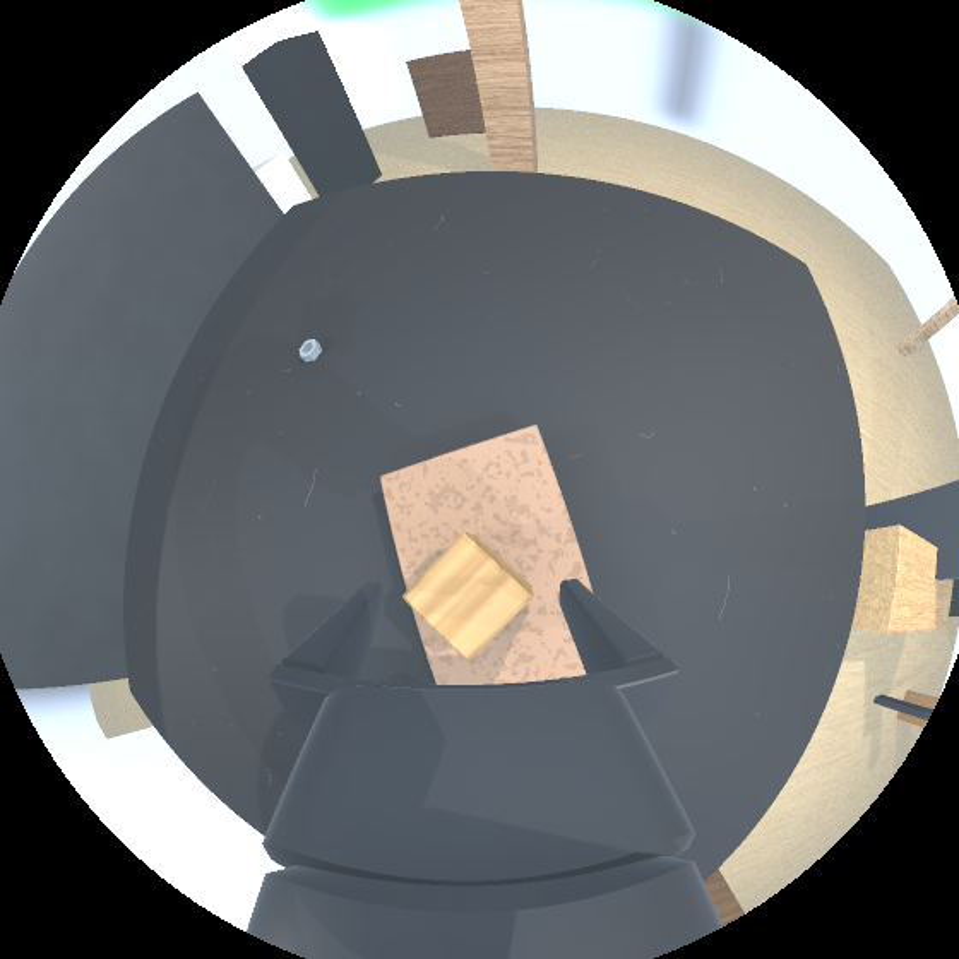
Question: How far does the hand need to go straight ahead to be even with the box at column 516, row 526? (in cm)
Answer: 3.9 centimetres forward.

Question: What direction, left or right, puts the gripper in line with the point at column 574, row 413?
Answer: That's right.

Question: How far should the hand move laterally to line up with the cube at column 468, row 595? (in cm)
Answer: My estimate is 0.1 centimetres to the left.

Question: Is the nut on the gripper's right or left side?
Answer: That's left.

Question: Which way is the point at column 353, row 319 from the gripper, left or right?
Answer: Looks like left.

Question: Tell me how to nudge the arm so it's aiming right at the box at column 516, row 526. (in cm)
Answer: Translate 2.1 centimetres to the right and 1.3 centimetres up.

